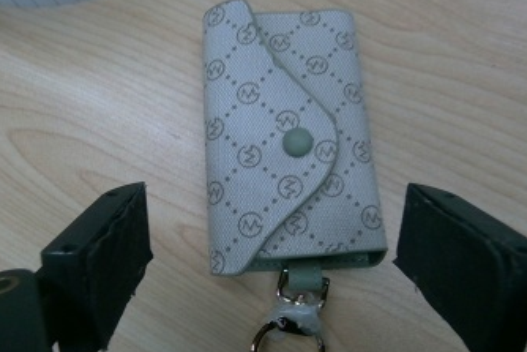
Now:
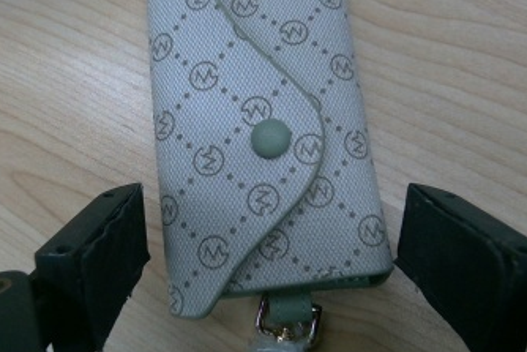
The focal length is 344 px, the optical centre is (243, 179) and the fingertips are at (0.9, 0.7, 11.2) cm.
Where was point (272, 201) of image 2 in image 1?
[297, 189]
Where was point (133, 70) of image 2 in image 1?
[180, 91]
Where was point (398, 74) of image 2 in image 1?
[391, 96]
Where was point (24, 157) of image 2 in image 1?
[90, 159]
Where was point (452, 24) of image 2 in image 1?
[431, 58]
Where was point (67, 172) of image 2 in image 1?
[125, 171]
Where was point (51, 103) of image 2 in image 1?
[113, 116]
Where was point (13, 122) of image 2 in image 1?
[81, 131]
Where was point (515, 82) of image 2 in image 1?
[482, 103]
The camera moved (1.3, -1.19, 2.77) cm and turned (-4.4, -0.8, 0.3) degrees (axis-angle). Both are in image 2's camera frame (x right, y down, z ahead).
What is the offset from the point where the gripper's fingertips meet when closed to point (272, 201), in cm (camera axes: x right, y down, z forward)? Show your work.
Same point in image 1: (297, 189)
Lens distortion: small
With the camera's turn undone = (297, 189) rotated by (4.4, 0.8, -0.3) degrees = (302, 162)
Parallax in y = 162 − 201 = -39 px
Pixels from centre = 162 − 179 = -17 px
Depth = (focal length × move down − pixels from centre × move ahead) / parallax = (344 × (-1.19) − (-17) × 2.77) / (-39) = (-409.36 − (-47.09)) / (-39) = -362.27 / (-39) = 9.3 cm
Right of the camera = (x − centre x) × depth / focal length = (272 − 243) × 9.3 / 344 = 0.8 cm
Down from the camera = (y − centre y) × depth / focal length = (201 − 179) × 9.3 / 344 = 0.6 cm
From the fingertips = (right, down, depth) − fingertips = (0.8, 0.6, 9.3) − (0.9, 0.7, 11.2) = (-0.1, -0.1, -1.9) cm
If I closed now, would that point be between the fingertips? yes
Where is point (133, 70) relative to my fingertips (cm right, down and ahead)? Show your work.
Same point in image 1: (180, 91)
Lens distortion: small
With the camera's turn undone = (180, 91) rotated by (4.4, 0.8, -0.3) degrees = (183, 63)
Parallax in x = 183 − 133 = 50 px
Pixels from centre = 183 − 243 = -60 px
Depth = (focal length × move right − pixels from centre × move ahead) / parallax = (344 × 1.3 − (-60) × 2.77) / 50 = (447.2 − (-166.2)) / 50 = 613.4 / 50 = 12.3 cm
Right of the camera = (x − centre x) × depth / focal length = (133 − 243) × 12.3 / 344 = -3.9 cm
Down from the camera = (y − centre y) × depth / focal length = (70 − 179) × 12.3 / 344 = -3.9 cm
From the fingertips = (right, down, depth) − fingertips = (-3.9, -3.9, 12.3) − (0.9, 0.7, 11.2) = (-4.8, -4.6, 1.1) cm
If I closed now, would that point be between the fingertips? no
